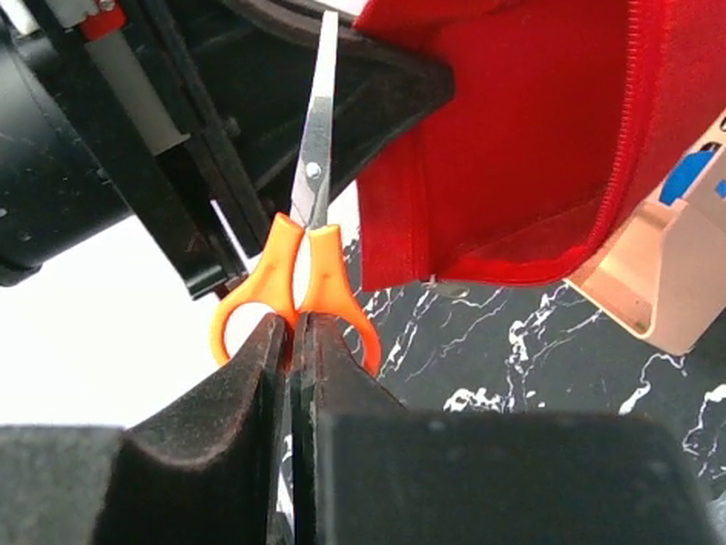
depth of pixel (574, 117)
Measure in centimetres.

Approximately 20.2 centimetres.

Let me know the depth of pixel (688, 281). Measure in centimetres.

32.4 centimetres, roughly.

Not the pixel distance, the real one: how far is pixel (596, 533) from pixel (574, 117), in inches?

It comes to 7.5 inches.

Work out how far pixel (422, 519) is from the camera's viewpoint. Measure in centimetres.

Somewhere near 3.1 centimetres.

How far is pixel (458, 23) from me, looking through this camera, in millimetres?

The depth is 166 millimetres.

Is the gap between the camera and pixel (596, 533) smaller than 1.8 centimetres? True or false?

false

